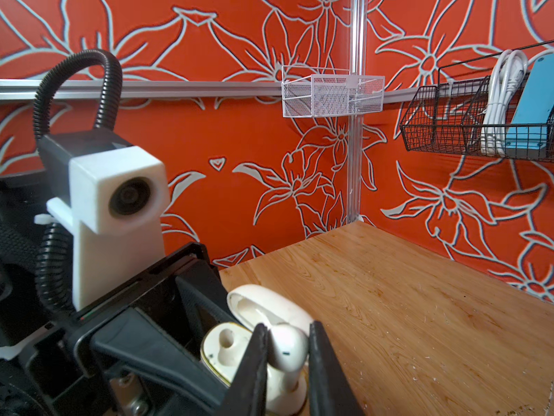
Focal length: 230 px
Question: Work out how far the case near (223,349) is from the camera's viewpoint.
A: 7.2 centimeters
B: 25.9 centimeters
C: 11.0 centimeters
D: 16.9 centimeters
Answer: C: 11.0 centimeters

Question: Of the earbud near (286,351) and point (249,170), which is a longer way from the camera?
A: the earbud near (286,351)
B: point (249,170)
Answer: B: point (249,170)

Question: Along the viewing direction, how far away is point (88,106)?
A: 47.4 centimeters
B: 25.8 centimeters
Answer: A: 47.4 centimeters

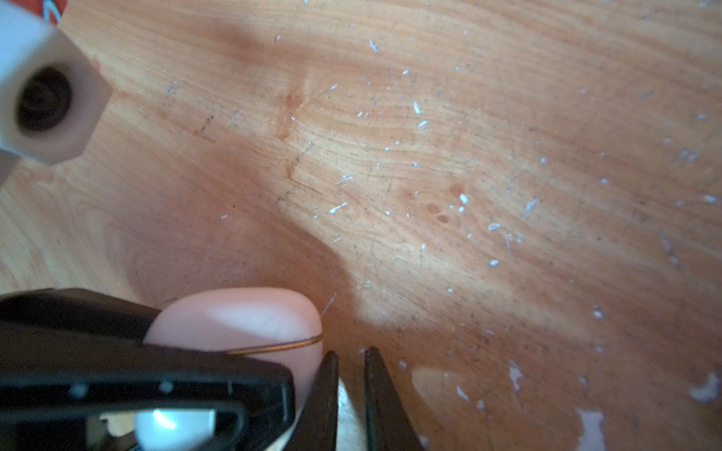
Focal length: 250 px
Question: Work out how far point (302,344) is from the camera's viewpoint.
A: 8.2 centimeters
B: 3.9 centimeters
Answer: A: 8.2 centimeters

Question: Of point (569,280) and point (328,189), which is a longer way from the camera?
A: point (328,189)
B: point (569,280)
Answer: A: point (328,189)

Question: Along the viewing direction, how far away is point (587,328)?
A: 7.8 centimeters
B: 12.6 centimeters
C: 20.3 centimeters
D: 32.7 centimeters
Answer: A: 7.8 centimeters

